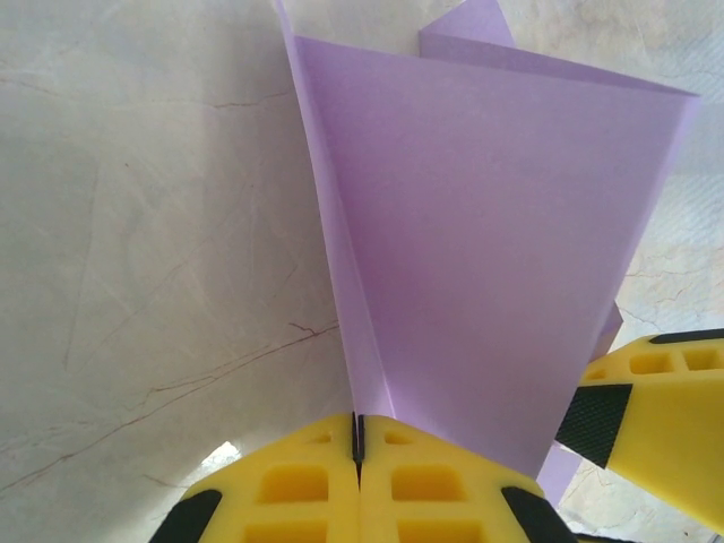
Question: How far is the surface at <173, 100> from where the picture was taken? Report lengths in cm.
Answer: Maybe 8.1 cm.

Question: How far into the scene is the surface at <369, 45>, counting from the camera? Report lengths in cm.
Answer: Approximately 10.7 cm.

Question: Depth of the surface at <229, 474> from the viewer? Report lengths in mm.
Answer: 67 mm or so.

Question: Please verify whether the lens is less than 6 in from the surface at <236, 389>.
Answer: yes

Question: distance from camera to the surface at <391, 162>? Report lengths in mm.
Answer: That's 102 mm.

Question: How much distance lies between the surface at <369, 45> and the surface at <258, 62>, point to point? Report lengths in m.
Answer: approx 0.031 m

